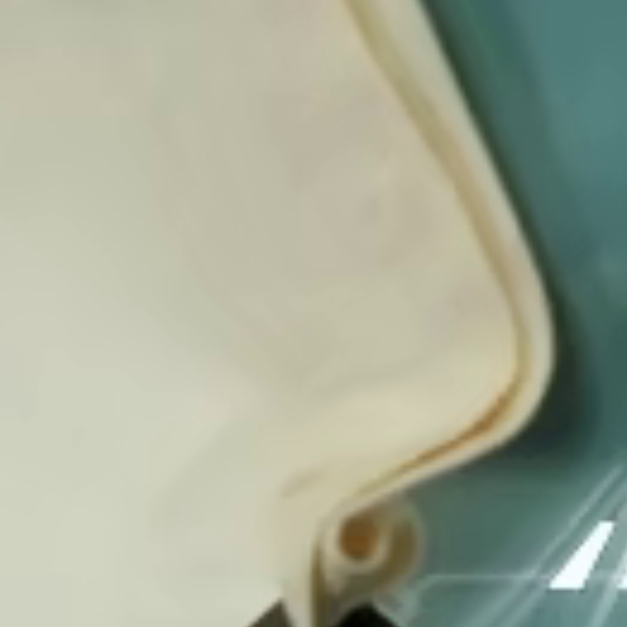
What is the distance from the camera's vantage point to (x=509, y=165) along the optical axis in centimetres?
13.9

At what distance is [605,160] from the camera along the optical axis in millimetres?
130

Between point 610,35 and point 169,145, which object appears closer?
point 610,35

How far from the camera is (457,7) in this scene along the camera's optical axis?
0.441ft

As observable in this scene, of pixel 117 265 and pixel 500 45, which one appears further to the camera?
pixel 117 265

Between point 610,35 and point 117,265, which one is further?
point 117,265

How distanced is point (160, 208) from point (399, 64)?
47 mm

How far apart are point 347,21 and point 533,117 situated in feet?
0.089

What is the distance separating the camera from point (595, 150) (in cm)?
13.1

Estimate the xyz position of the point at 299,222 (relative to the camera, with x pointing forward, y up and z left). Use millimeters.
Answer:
(158, 13, 2)

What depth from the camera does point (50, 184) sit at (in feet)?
0.585

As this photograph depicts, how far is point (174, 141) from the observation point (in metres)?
0.162

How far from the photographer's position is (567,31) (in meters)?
0.126

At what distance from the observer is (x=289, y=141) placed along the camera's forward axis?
152 millimetres

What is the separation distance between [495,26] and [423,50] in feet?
0.034

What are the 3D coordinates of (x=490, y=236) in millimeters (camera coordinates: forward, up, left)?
(145, 10, -23)

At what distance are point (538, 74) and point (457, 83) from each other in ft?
0.039

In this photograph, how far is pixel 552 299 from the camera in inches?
5.72

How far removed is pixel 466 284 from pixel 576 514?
39 mm

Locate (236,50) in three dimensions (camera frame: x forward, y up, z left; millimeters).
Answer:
(151, 35, 10)
